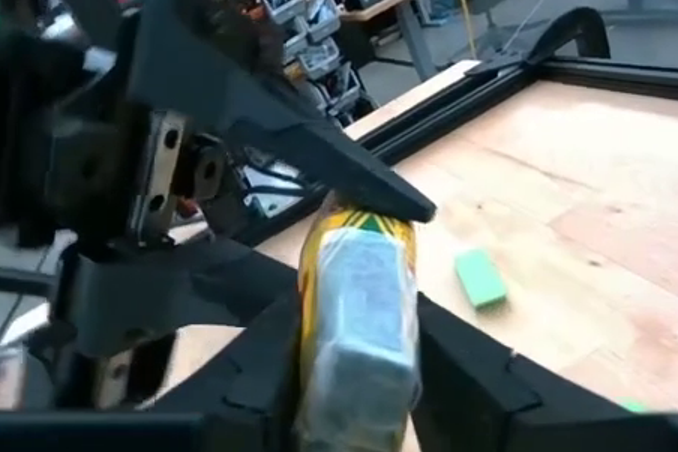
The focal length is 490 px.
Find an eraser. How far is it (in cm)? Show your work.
Position in the image: (476, 271)
Opposite edges: (462, 286), (497, 269)
Apparent size = √((497 - 462)² + (286 - 269)²) = 39 px
Actual size ≈ 2.4 cm
Depth = focal length · actual size / apparent size = 490 · 2.4 / 39 = 30.2 cm
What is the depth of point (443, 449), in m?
0.08
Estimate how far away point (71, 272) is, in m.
0.13
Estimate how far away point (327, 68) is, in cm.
206.2
